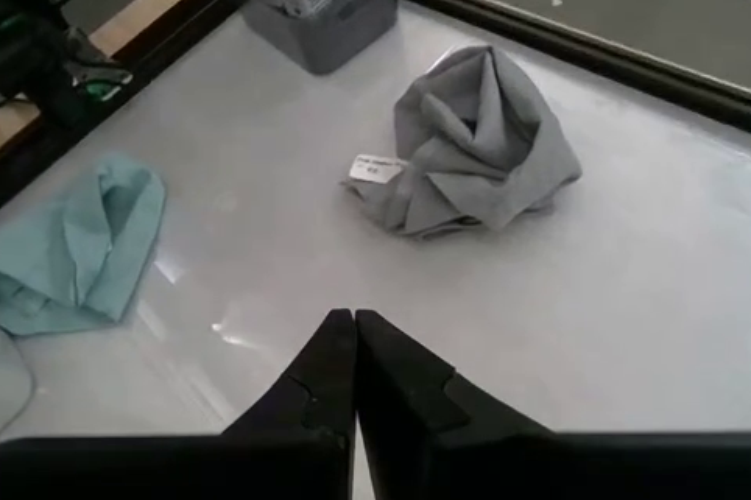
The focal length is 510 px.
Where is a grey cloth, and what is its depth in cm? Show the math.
Position in the image: (482, 144)
Opposite edges: (370, 216), (544, 100)
Size in the image = √((544 − 370)² + (216 − 100)²) = 209 px
Physical size ≈ 16.1 cm
Depth = focal length × physical size / size in the image = 510 × 16.1 / 209 = 39.3 cm
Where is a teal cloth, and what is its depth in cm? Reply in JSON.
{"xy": [49, 271], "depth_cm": 50.9}
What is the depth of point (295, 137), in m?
0.533
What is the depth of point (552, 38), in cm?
48.1
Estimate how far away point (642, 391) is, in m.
0.334
